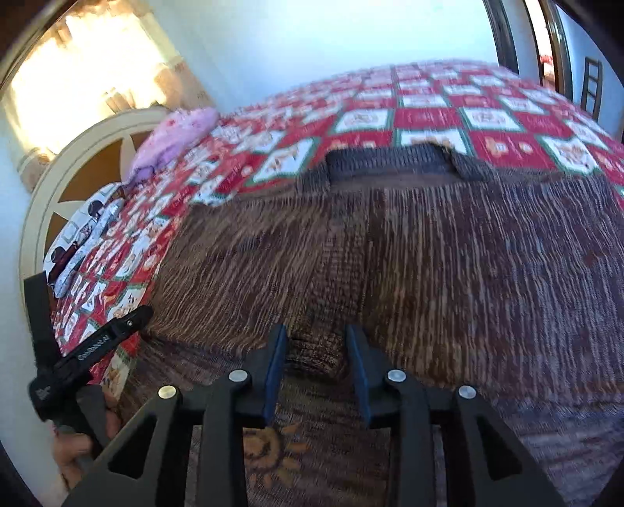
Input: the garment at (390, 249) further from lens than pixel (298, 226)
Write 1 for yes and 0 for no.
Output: 0
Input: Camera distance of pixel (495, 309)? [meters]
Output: 0.094 meters
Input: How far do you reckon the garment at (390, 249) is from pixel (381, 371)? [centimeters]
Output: 8.6 centimeters
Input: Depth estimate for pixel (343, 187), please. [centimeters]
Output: 20.6 centimeters
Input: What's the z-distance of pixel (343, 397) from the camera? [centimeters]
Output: 9.9 centimeters
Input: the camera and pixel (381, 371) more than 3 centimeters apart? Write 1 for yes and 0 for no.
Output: 1
